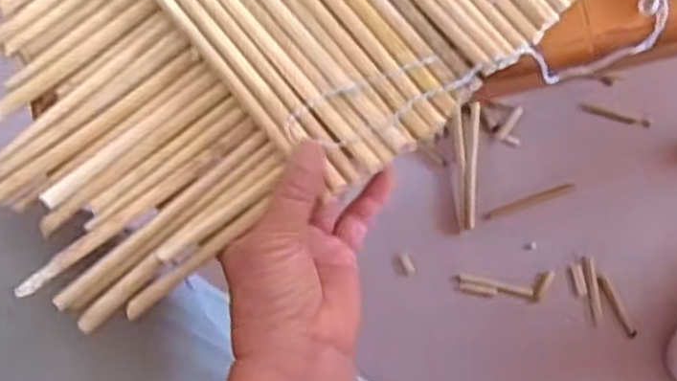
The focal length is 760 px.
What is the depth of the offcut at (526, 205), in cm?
88.9
